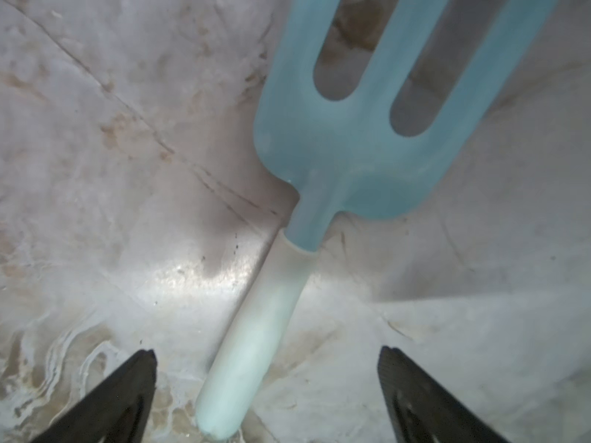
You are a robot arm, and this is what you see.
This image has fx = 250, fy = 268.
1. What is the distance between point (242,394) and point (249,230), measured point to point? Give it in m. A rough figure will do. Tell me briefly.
I'd say 0.07 metres.
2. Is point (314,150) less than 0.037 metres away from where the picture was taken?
No.
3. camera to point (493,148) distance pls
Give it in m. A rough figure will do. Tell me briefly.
Around 0.10 metres.
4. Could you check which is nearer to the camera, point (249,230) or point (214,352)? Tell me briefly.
I'd say point (249,230).
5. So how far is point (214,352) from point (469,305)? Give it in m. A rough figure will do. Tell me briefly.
It's about 0.12 metres.
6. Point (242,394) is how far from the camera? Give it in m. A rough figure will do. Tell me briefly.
The camera is 0.12 metres from point (242,394).
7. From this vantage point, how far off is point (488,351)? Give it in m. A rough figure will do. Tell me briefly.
0.13 metres.
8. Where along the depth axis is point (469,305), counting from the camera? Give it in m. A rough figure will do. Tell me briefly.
Looks like 0.12 metres.
